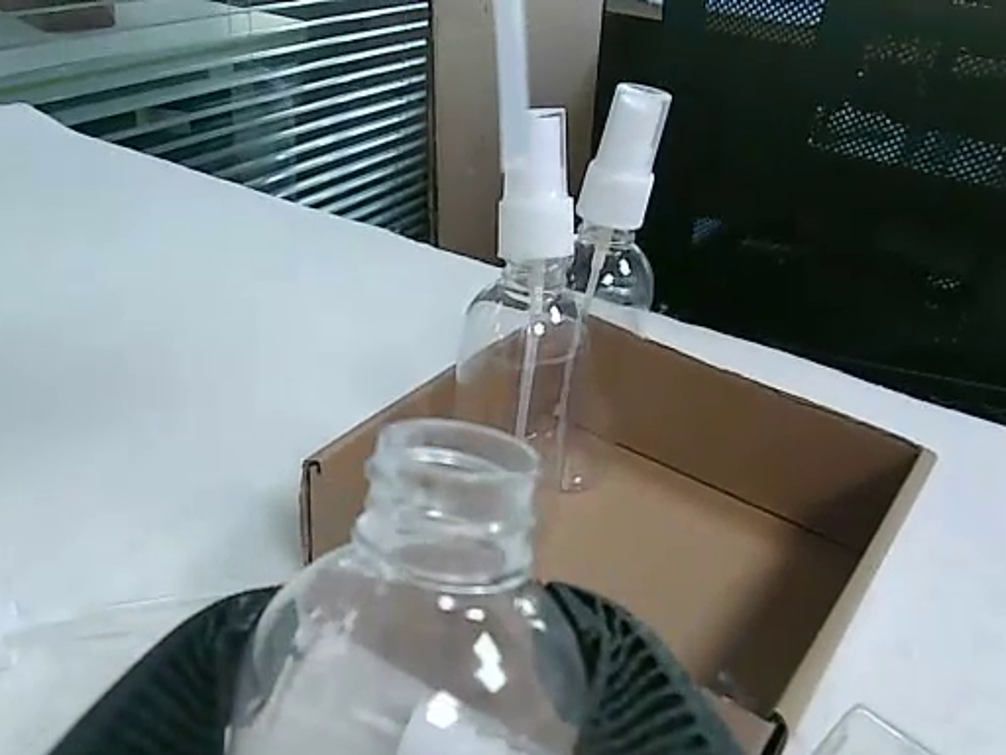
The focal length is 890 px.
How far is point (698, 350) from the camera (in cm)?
47.2
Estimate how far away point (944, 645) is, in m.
0.306
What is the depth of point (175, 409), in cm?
40.1
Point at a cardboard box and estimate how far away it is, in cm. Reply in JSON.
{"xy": [739, 512], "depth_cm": 35.9}
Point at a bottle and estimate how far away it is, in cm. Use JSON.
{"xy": [614, 276], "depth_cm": 32.4}
